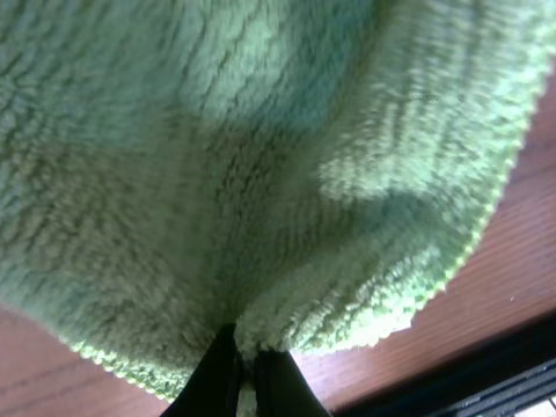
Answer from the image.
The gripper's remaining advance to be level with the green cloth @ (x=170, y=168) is 2.4 centimeters.
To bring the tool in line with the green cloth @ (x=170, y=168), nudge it left.
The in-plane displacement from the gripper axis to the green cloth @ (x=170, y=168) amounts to 1.9 centimeters left and 3.8 centimeters up.
